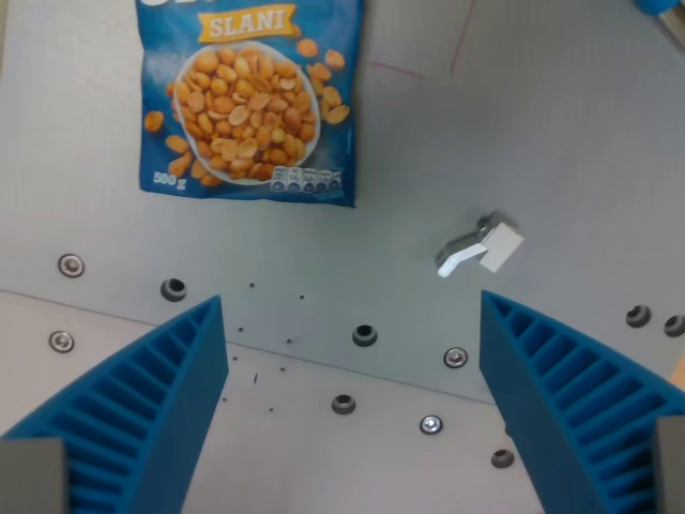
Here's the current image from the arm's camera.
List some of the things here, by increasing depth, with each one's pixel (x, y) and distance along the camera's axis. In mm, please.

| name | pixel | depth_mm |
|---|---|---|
| blue peanut bag | [242, 99] | 384 |
| small metal latch | [495, 239] | 426 |
| silver metal screw | [71, 266] | 455 |
| black rubber grommet | [171, 289] | 463 |
| black rubber grommet | [638, 317] | 476 |
| black rubber grommet | [364, 336] | 478 |
| silver metal screw | [61, 342] | 478 |
| silver metal screw | [454, 358] | 485 |
| black rubber grommet | [343, 404] | 499 |
| silver metal screw | [430, 424] | 507 |
| black rubber grommet | [501, 458] | 519 |

